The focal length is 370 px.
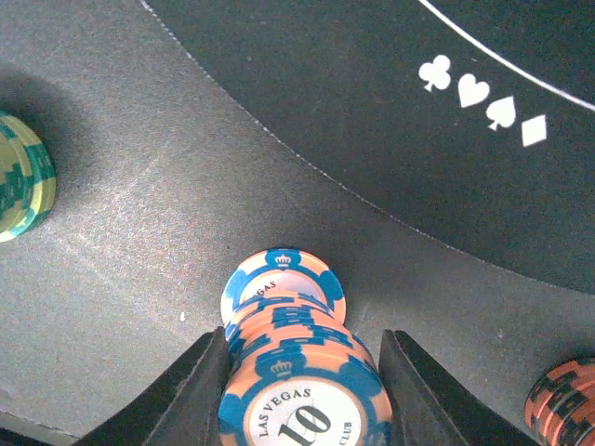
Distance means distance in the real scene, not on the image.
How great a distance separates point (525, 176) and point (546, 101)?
0.021 metres

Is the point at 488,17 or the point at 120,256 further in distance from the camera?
the point at 120,256

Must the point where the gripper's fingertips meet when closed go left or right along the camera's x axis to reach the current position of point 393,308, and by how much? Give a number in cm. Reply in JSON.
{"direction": "right", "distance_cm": 3.0}

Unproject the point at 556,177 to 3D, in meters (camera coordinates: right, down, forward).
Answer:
(0.076, -0.013, 0.105)

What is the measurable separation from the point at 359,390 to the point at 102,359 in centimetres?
9.5

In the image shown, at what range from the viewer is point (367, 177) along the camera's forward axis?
0.347ft

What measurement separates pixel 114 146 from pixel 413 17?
0.091 m

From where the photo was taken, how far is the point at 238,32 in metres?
0.097

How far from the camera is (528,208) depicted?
0.107 m

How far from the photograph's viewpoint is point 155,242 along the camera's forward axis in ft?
0.376

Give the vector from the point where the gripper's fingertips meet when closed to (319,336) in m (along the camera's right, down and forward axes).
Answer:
(0.003, -0.007, -0.011)

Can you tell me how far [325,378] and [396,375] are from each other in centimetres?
1.5

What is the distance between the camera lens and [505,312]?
11.9 cm

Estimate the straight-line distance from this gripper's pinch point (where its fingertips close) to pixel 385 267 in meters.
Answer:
0.038

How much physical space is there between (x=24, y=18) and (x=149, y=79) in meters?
0.036

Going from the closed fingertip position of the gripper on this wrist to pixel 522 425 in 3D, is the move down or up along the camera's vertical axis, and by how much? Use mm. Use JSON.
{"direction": "down", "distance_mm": 40}

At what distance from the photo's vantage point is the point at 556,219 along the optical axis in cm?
10.8

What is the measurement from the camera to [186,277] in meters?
0.117

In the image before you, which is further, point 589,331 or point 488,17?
point 589,331

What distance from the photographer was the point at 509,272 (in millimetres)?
115

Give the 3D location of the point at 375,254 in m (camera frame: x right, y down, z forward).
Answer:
(0.025, 0.009, 0.114)

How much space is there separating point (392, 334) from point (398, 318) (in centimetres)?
3.5

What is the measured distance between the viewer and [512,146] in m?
0.102

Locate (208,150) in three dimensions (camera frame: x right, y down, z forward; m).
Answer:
(-0.025, -0.022, 0.106)
